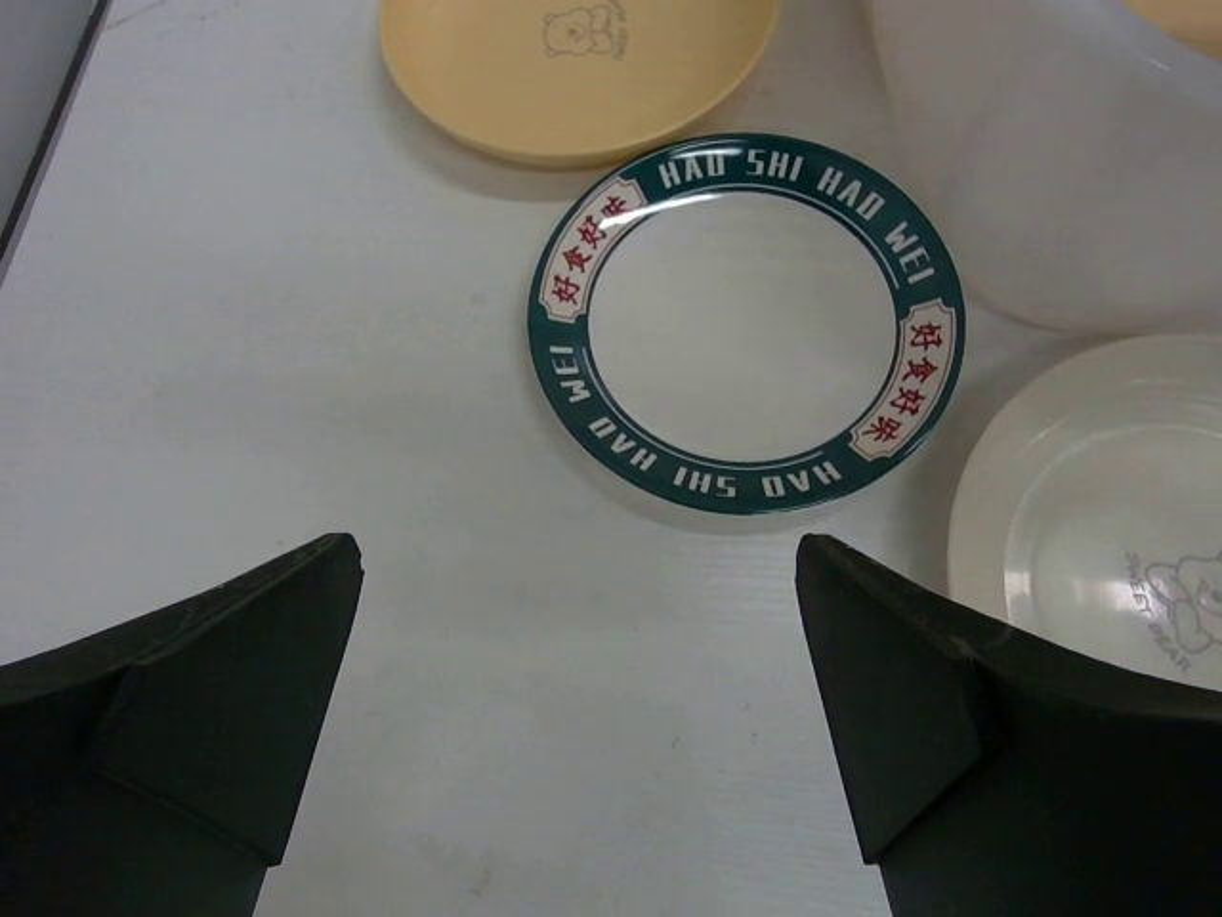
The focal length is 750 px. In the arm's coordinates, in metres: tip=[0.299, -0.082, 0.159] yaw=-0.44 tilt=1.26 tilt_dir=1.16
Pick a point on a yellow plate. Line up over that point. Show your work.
Yellow plate: at (537, 81)
Spot straight below the gripper: (628, 652)
Offset right in the picture ≈ -0.043 m
Offset up in the picture ≈ 0.282 m
Picture right, in the arm's axes = (cos(yaw), sin(yaw)) = (cos(-0.44), sin(-0.44)) = (0.905, -0.426)
Picture up, in the arm's axes = (-sin(yaw), cos(yaw)) = (0.426, 0.905)
Move = offset right × picture right + offset up × picture up = -0.043 × (0.905, -0.426) + 0.282 × (0.426, 0.905) = (0.081, 0.274) m
Goal = tip + move = (0.299, -0.082) + (0.081, 0.274) = (0.380, 0.192) m
Length of the move = √(0.081² + 0.274²) = 0.286 m
Already lined up (within 0.02 m)? 0.286 ≥ 0.02, so no
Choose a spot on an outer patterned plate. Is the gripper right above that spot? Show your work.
Outer patterned plate: at (739, 266)
Spot straight below the gripper: (628, 652)
Offset right in the picture ≈ 0.051 m
Offset up in the picture ≈ 0.168 m
Picture right, in the arm's axes = (cos(yaw), sin(yaw)) = (cos(-0.44), sin(-0.44)) = (0.905, -0.426)
Picture up, in the arm's axes = (-sin(yaw), cos(yaw)) = (0.426, 0.905)
Move = offset right × picture right + offset up × picture up = 0.051 × (0.905, -0.426) + 0.168 × (0.426, 0.905) = (0.118, 0.130) m
Goal = tip + move = (0.299, -0.082) + (0.118, 0.130) = (0.417, 0.048) m
Length of the move = √(0.118² + 0.130²) = 0.176 m
Lined up (within 0.02 m)? 0.176 ≥ 0.02, so no
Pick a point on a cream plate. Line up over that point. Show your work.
Cream plate: at (1089, 505)
Spot straight below the gripper: (628, 652)
Offset right in the picture ≈ 0.180 m
Offset up in the picture ≈ 0.053 m
Picture right, in the arm's axes = (cos(yaw), sin(yaw)) = (cos(-0.44), sin(-0.44)) = (0.905, -0.426)
Picture up, in the arm's axes = (-sin(yaw), cos(yaw)) = (0.426, 0.905)
Move = offset right × picture right + offset up × picture up = 0.180 × (0.905, -0.426) + 0.053 × (0.426, 0.905) = (0.185, -0.029) m
Goal = tip + move = (0.299, -0.082) + (0.185, -0.029) = (0.484, -0.111) m
Length of the move = √(0.185² + (-0.029)²) = 0.187 m
Already lined up (within 0.02 m)? 0.187 ≥ 0.02, so no
